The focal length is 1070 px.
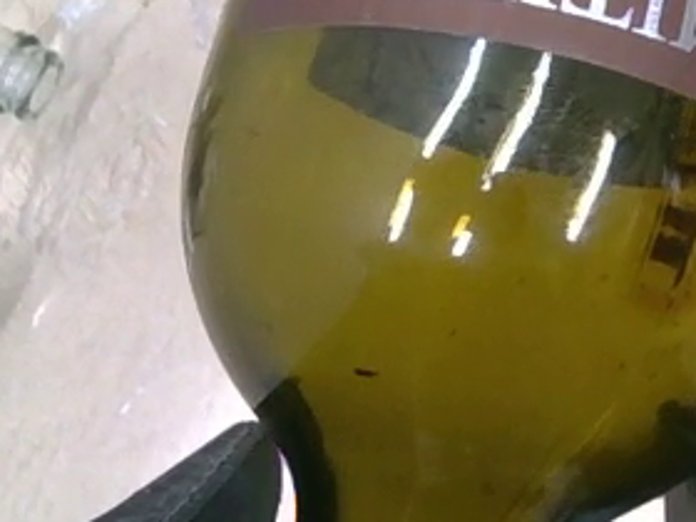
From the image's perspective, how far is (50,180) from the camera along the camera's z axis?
0.470 metres

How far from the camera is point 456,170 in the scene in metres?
0.103

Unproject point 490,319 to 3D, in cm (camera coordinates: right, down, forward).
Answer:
(1.4, 0.6, 10.4)

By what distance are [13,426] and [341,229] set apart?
39.7 cm

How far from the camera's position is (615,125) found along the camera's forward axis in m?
0.102

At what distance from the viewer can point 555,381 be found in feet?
0.347

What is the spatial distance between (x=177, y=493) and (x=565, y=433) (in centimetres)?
4.1

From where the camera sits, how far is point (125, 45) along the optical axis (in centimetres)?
46.4

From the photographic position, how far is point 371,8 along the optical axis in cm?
10.8

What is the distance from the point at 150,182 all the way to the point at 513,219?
37.6 cm

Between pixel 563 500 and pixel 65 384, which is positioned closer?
pixel 563 500

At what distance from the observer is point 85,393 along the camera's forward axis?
470 millimetres

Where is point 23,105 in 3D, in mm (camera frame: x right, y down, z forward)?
(-118, -58, 421)

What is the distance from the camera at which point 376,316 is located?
10.8cm

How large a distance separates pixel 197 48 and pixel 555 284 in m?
0.378

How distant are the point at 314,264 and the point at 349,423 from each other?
0.017m

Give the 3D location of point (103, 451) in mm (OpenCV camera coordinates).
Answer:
(-100, 80, 470)

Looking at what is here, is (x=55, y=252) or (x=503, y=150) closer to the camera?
(x=503, y=150)

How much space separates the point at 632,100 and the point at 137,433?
39.3 centimetres

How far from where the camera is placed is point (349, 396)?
0.369 feet
